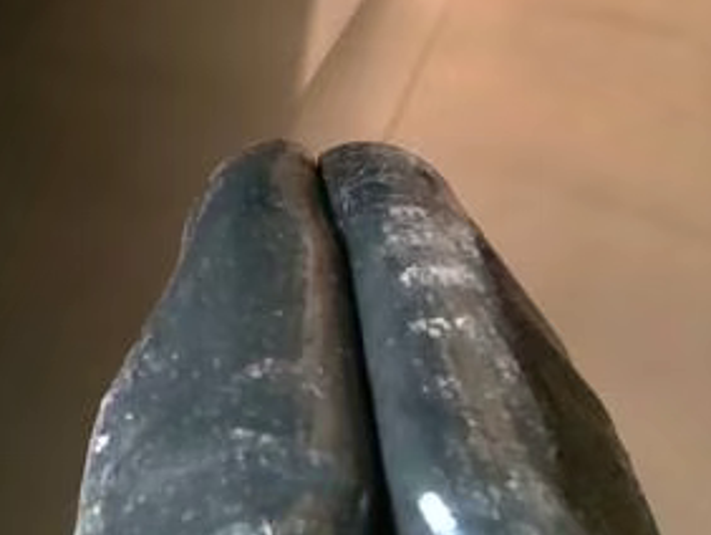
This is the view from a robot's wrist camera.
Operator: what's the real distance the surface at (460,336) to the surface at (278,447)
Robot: 1.4 centimeters
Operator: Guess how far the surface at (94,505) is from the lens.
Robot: 6.3 centimeters
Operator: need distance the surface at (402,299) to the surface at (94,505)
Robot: 2.4 centimeters
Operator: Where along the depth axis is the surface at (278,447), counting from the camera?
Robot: 5.9 centimeters
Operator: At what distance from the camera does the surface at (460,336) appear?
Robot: 6.6 centimeters
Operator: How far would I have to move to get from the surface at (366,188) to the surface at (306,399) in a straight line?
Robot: 2.4 centimeters
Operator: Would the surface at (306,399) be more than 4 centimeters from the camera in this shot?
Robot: Yes
